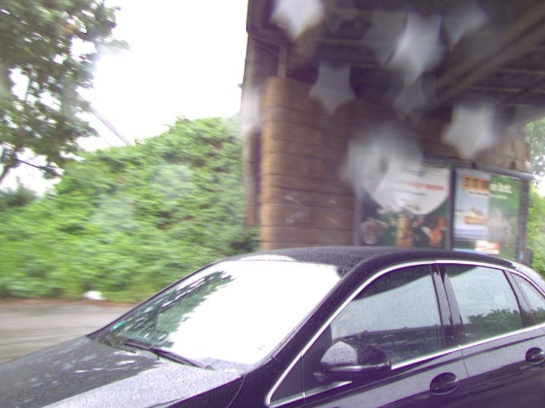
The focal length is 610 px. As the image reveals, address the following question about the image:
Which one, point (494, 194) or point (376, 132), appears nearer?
point (376, 132)

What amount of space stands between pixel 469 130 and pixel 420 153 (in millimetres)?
3322

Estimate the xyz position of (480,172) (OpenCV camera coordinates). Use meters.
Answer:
(6.04, -0.86, 17.68)

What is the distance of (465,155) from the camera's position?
17457 millimetres

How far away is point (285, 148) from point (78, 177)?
343 inches

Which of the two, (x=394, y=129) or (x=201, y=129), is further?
(x=201, y=129)

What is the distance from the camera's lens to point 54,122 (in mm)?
25442

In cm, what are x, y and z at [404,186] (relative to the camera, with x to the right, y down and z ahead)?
(335, -43, 1546)

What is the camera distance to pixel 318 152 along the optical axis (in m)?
13.7

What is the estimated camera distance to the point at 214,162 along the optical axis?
20.3 meters

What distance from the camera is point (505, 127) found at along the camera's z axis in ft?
66.7

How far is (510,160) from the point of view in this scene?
62.1 ft

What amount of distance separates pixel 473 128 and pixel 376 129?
420cm

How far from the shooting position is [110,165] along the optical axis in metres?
20.3

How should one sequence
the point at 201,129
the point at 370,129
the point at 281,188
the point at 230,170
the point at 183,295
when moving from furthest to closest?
the point at 201,129
the point at 230,170
the point at 370,129
the point at 281,188
the point at 183,295

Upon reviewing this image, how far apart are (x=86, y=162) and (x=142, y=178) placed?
6.79 ft

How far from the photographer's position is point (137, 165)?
66.6 ft

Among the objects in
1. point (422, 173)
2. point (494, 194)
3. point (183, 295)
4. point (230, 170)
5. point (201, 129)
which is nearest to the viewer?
point (183, 295)

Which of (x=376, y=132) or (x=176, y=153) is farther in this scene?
(x=176, y=153)

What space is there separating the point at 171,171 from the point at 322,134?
6.50 meters

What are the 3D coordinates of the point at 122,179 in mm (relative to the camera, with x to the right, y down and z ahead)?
(-4786, -731, 19794)

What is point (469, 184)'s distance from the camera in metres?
17.3

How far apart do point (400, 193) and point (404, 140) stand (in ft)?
4.38
